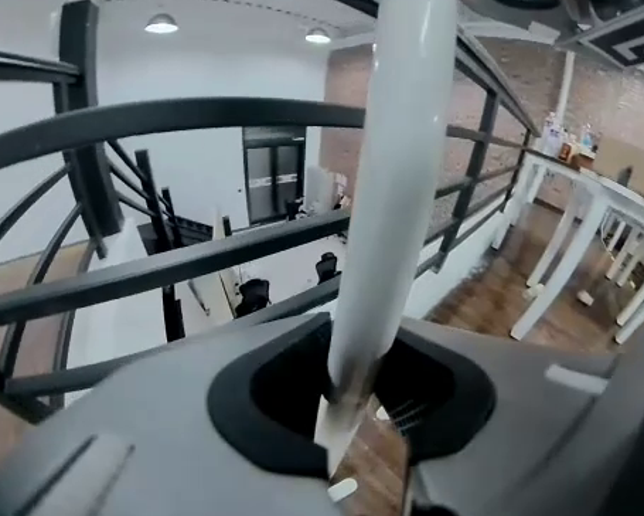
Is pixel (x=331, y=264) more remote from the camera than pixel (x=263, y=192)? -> no
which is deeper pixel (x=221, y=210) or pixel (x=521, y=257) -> pixel (x=221, y=210)
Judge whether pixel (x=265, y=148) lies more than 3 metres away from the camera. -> yes
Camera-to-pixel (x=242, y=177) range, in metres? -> 5.29
